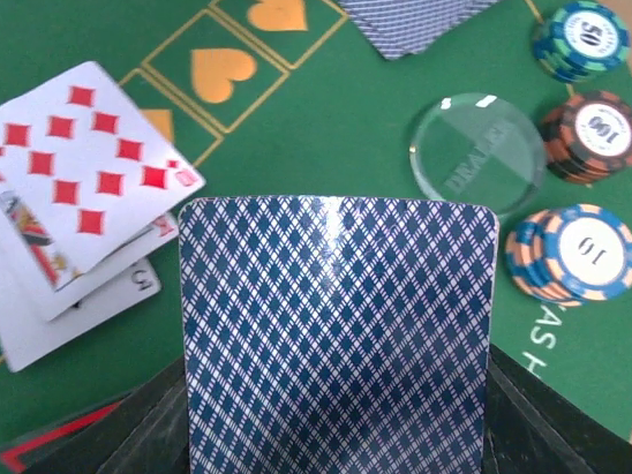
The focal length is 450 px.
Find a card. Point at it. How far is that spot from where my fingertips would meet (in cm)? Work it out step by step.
Where the fingertips would meet: at (342, 373), depth ≈ 9.5 cm
Card: at (75, 148), depth ≈ 19.2 cm
Ahead = object depth - fingertip depth = 19.2 - 9.5 = 9.7 cm
Right of the fingertips ≈ -11.3 cm
Down from the fingertips ≈ -6.1 cm
Straight-line distance = √(ahead² + right² + down²) = √(9.7² + (-11.3)² + (-6.1)²) = 16.1 cm
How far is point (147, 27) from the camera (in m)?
0.218
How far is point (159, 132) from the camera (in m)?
0.204
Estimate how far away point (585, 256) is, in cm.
18.2
